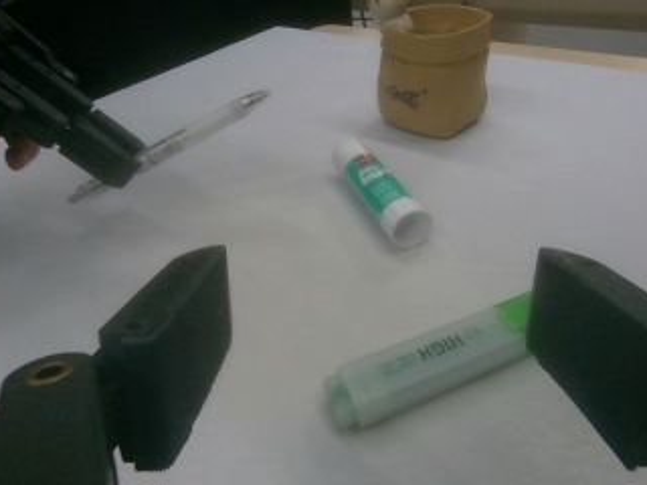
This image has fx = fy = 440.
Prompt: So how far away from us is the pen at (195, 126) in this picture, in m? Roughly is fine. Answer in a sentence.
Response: The z-distance from the camera to the pen at (195, 126) is 0.27 metres.

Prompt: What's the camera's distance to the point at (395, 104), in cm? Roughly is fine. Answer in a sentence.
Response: The point at (395, 104) is at a depth of 34 centimetres.

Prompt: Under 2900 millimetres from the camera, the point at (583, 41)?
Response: Yes.

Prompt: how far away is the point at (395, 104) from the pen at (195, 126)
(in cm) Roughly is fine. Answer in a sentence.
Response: The pen at (195, 126) and the point at (395, 104) are 15 centimetres apart.

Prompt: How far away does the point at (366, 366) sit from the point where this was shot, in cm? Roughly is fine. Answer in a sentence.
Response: In this image, the depth of the point at (366, 366) is roughly 17 centimetres.

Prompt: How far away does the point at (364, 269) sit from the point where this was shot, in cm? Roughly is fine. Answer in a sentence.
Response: From where the picture was taken, the point at (364, 269) is about 24 centimetres away.

